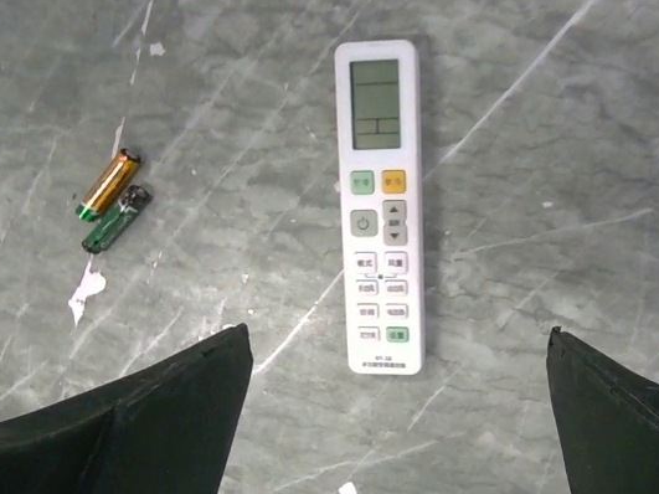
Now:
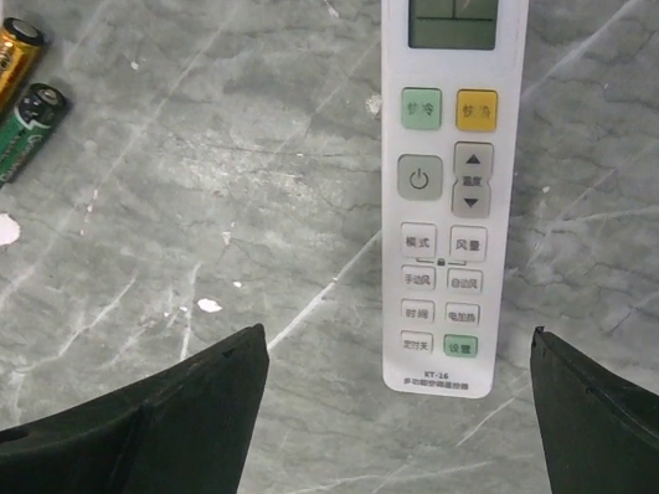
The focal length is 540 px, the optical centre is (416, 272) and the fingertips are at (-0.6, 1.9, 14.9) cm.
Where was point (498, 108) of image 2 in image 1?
[406, 179]
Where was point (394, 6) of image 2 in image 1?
[344, 128]
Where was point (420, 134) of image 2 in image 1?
[362, 197]
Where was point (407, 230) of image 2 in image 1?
[358, 256]
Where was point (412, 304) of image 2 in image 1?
[364, 306]
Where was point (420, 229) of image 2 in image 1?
[366, 255]
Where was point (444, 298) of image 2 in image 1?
[384, 300]
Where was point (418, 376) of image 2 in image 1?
[371, 360]
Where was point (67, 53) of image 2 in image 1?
[153, 167]
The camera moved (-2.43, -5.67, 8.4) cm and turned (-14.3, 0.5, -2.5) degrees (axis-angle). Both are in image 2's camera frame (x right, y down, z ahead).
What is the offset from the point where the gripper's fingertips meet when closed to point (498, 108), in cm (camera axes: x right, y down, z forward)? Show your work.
In image 1: (406, 179)
Lens distortion: small
Corrected for the turn = (406, 179) rotated by (14.3, -0.5, 2.5) degrees = (408, 30)
Disparity in x = 408 - 498 = -90 px
Pixels from centre = 408 - 416 = -8 px
Depth = (focal length * move right - pixels from centre * move ahead) / disparity = (540 * (-2.43) - (-8) * 8.4) / (-90) = (-1312.2 - (-67.2)) / (-90) = -1245 / (-90) = 13.8 cm
Right of the camera = (x - centre x) * depth / focal length = (498 - 416) * 13.8 / 540 = 2.1 cm
Down from the camera = (y - centre y) * depth / focal length = (108 - 272) * 13.8 / 540 = -4.2 cm
Offset = (right, down, depth) - fingertips = (2.1, -4.2, 13.8) - (-0.6, 1.9, 14.9) = (2.7, -6.1, -1.1) cm
Between the fingers? no
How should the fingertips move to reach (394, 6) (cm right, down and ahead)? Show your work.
In image 1: (344, 128)
Lens distortion: small
Corrected for the turn = (344, 128) rotated by (14.3, -0.5, 2.5) degrees = (341, -34)
Disparity in x = 341 - 394 = -53 px
Pixels from centre = 341 - 416 = -75 px
Depth = (focal length * move right - pixels from centre * move ahead) / disparity = (540 * (-2.43) - (-75) * 8.4) / (-53) = (-1312.2 - (-630)) / (-53) = -682.2 / (-53) = 12.9 cm
Right of the camera = (x - centre x) * depth / focal length = (394 - 416) * 12.9 / 540 = -0.5 cm
Down from the camera = (y - centre y) * depth / focal length = (6 - 272) * 12.9 / 540 = -6.4 cm
Offset = (right, down, depth) - fingertips = (-0.5, -6.4, 12.9) - (-0.6, 1.9, 14.9) = (0.1, -8.3, -2.0) cm
Between the fingers? no
